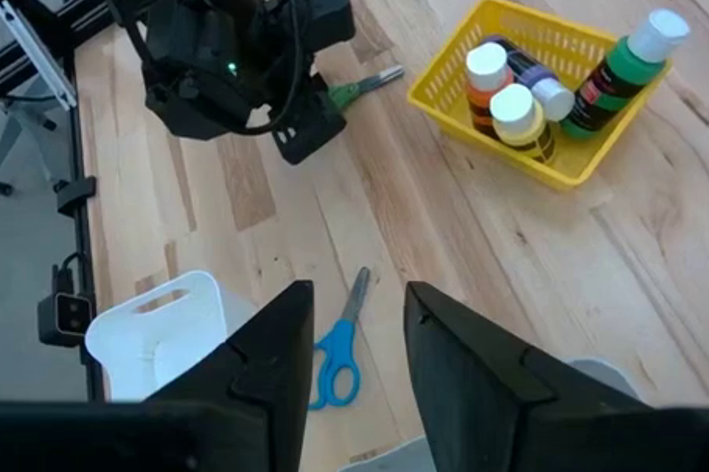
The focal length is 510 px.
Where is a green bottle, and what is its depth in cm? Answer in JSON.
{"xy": [621, 75], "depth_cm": 33.5}
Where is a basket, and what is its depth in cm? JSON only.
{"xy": [569, 47], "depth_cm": 38.8}
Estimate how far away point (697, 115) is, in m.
0.375
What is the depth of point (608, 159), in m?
0.390
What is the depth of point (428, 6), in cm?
50.7
